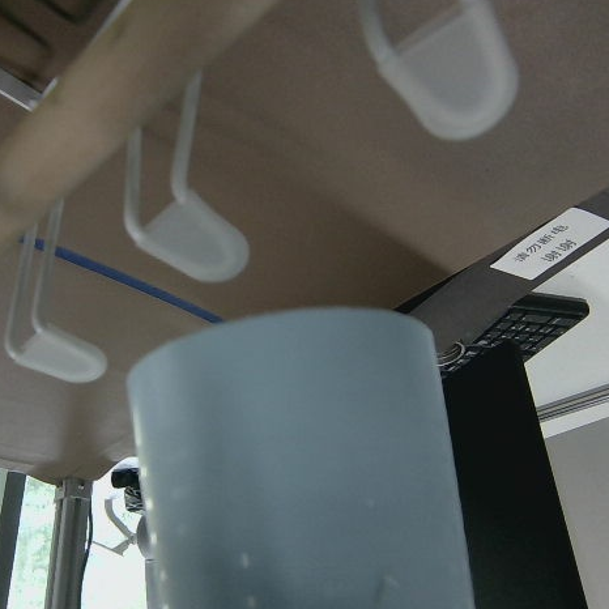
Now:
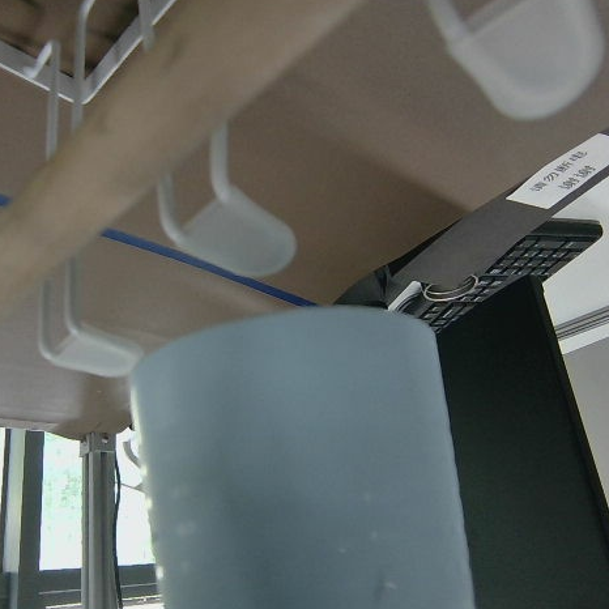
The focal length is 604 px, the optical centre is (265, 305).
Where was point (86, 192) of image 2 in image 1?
[40, 159]
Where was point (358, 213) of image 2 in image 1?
[343, 268]
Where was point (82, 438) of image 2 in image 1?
[59, 483]
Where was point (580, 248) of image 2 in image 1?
[567, 325]
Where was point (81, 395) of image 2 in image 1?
[61, 436]
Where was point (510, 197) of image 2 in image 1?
[493, 266]
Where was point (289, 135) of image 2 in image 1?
[277, 185]
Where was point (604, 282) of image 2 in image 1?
[592, 363]
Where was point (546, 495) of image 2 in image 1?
[519, 564]
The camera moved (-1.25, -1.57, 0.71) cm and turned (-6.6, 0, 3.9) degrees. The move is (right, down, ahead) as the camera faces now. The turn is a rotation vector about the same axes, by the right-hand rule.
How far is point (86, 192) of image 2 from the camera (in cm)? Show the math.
Match in image 1: (40, 159)
Lens distortion: small
With the camera's turn undone = (40, 159) rotated by (6.6, 0, -3.9) degrees = (20, 99)
Shift in y = 99 - 192 = -93 px
Pixels from centre = 99 - 305 = -206 px
Depth = (focal length × move down - pixels from centre × move ahead) / shift = (604 × (-1.57) - (-206) × 0.71) / (-93) = (-948.28 - (-146.26)) / (-93) = -802.02 / (-93) = 8.6 cm
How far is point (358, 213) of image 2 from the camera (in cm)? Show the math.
Match in image 1: (343, 268)
Lens distortion: small
With the camera's turn undone = (343, 268) rotated by (6.6, 0, -3.9) degrees = (339, 192)
Shift in y = 192 - 213 = -21 px
Pixels from centre = 192 - 305 = -113 px
Depth = (focal length × move down - pixels from centre × move ahead) / shift = (604 × (-1.57) - (-113) × 0.71) / (-21) = (-948.28 - (-80.23)) / (-21) = -868.05 / (-21) = 41.3 cm
